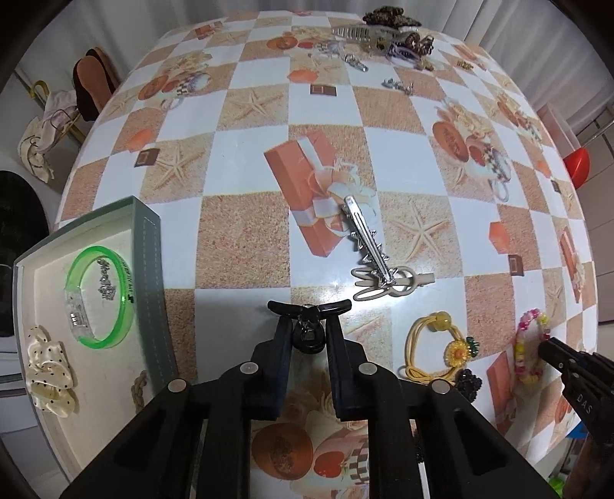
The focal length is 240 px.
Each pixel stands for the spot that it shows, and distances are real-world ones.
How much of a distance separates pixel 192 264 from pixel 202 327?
0.138 feet

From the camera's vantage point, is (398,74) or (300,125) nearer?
(300,125)

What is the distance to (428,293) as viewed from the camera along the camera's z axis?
149mm

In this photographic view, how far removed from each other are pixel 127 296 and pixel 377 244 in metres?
0.174

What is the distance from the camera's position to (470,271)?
15.4cm

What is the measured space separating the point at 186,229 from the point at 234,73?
19.3 centimetres

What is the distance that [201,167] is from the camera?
161 millimetres

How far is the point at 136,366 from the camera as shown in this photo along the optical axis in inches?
4.78

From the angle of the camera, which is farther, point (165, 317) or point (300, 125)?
point (300, 125)

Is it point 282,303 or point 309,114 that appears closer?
point 282,303

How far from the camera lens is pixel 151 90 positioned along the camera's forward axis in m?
0.184

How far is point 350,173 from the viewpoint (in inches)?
6.52

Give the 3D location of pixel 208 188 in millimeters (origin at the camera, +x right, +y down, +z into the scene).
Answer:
(-75, -54, 158)

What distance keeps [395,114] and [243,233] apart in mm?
179

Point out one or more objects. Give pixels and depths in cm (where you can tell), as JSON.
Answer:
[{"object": "silver hair clip", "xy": [365, 235], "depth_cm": 15.1}, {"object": "yellow sunflower hair tie", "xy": [425, 337]}, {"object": "beige clip", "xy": [403, 293], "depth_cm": 14.8}, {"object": "green bangle", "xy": [127, 277]}, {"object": "grey-walled tray", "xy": [147, 245], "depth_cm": 12.7}, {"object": "dotted cream scrunchie", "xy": [46, 368]}]

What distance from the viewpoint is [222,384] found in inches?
2.49

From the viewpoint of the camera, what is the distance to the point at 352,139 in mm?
173

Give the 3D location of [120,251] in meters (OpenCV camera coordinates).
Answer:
(-0.144, -0.008, 0.138)
